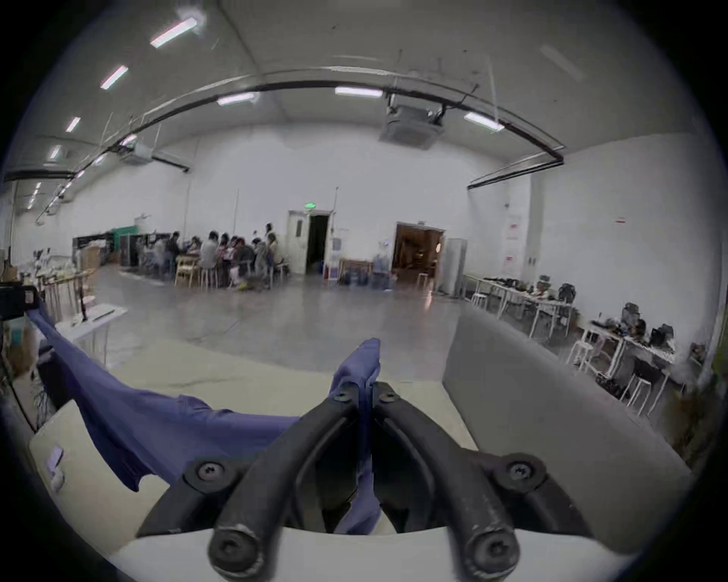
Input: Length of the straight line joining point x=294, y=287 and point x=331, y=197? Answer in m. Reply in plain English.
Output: 3.1 m
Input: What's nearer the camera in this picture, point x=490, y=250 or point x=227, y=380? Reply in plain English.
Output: Point x=227, y=380 is nearer the lens.
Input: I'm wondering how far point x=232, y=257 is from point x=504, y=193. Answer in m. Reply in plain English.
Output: Roughly 8.9 m in a straight line.
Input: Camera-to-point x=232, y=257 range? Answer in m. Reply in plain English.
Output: 4.2 m, roughly.
